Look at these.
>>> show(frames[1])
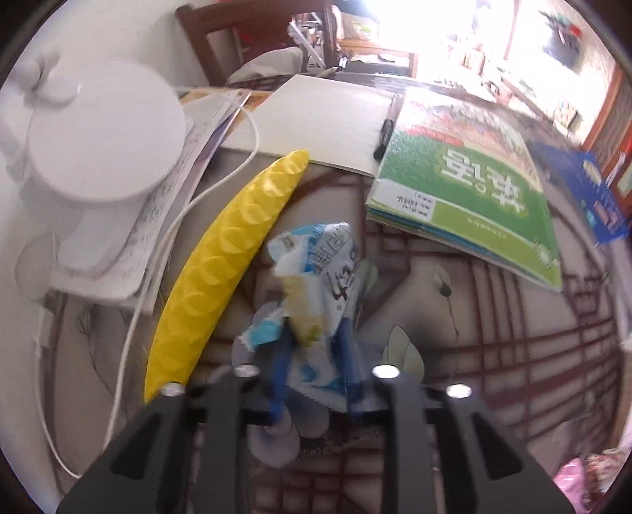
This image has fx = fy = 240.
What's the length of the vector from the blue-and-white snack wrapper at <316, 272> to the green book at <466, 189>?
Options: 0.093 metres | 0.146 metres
0.146 metres
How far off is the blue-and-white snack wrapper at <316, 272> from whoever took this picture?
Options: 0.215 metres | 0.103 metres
0.103 metres
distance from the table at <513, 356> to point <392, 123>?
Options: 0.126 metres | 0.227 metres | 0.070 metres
0.227 metres
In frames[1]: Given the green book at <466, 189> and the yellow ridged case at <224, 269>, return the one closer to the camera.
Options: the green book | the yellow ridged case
the yellow ridged case
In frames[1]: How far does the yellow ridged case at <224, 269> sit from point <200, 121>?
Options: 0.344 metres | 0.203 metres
0.203 metres
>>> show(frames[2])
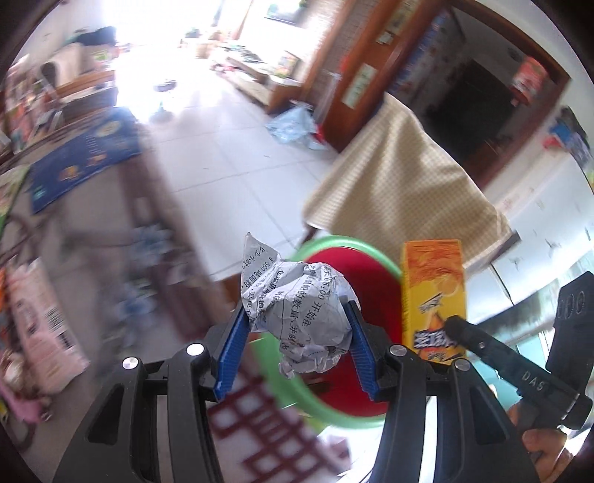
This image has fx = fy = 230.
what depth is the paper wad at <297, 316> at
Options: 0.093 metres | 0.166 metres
0.093 metres
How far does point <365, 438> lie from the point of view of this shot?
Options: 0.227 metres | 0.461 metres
0.227 metres
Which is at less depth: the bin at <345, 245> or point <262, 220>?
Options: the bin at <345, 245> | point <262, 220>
the bin at <345, 245>
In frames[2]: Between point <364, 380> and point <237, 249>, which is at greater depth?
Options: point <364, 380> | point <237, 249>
point <237, 249>
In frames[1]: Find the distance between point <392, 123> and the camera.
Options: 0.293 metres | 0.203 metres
0.203 metres
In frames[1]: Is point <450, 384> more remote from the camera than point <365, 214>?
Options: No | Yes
No
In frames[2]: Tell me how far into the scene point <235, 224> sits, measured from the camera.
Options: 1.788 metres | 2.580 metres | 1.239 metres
1.239 metres
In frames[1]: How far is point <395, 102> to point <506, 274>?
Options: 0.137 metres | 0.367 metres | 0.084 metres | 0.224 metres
0.224 metres
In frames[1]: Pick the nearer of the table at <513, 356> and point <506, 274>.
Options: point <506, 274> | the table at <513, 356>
the table at <513, 356>
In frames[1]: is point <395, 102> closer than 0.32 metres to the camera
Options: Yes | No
Yes
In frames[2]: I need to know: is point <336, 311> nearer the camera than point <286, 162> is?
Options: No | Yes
Yes
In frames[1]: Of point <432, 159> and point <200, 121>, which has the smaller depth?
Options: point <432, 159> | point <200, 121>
point <432, 159>
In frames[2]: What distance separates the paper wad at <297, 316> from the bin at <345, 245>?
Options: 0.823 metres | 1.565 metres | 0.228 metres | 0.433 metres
0.228 metres
